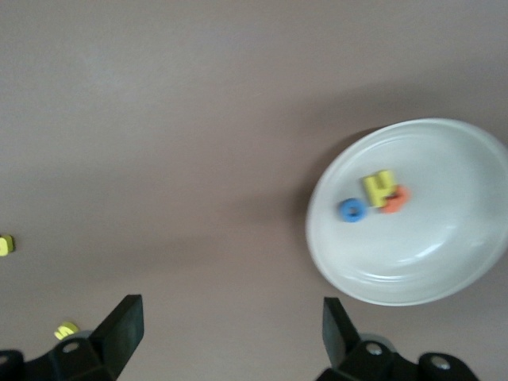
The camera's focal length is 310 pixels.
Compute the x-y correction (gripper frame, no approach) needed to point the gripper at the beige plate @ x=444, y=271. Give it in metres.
right 0.218 / down 0.046
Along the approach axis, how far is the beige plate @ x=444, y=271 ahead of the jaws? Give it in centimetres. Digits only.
16.2
